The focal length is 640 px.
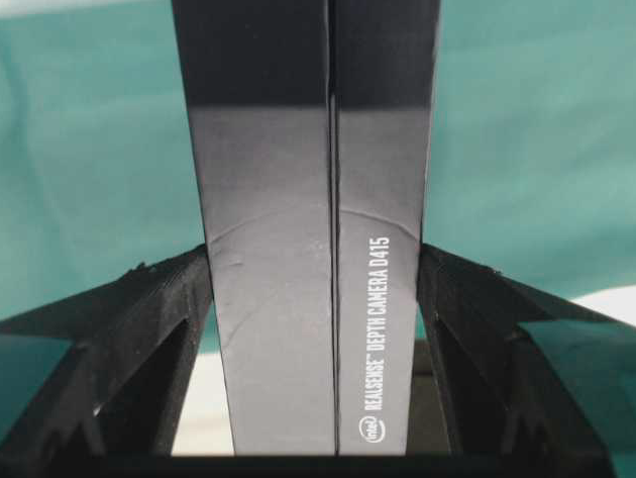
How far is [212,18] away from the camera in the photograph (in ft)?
0.454

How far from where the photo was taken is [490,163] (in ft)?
1.533

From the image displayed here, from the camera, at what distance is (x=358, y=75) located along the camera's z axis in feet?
0.474

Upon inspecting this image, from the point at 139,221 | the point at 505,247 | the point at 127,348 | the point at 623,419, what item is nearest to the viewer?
the point at 623,419

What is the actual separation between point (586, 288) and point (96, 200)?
0.399 metres

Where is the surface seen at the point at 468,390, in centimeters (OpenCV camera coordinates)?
(3.1, 3.1, 13.3)

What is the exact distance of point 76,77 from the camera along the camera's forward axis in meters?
0.399

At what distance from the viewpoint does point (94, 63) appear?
0.396 meters

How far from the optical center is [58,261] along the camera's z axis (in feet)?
1.548

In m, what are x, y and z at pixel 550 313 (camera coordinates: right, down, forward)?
(0.039, 0.013, 0.109)

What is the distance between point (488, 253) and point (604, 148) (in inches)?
4.52

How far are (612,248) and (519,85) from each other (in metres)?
0.175

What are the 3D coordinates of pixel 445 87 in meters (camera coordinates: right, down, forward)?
(0.085, -0.101, 0.431)

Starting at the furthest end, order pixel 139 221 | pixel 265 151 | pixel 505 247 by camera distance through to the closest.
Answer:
pixel 505 247 → pixel 139 221 → pixel 265 151

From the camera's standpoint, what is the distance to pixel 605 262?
1.744ft

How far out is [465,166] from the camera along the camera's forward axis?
467 mm

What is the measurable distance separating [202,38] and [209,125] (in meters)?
0.020

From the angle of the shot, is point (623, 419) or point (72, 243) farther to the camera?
point (72, 243)

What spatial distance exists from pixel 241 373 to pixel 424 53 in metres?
0.099

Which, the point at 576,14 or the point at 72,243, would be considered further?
the point at 72,243

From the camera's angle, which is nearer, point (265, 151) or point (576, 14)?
point (265, 151)

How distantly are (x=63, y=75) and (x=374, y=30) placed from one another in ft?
1.032

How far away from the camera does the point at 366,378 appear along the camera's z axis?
0.597ft
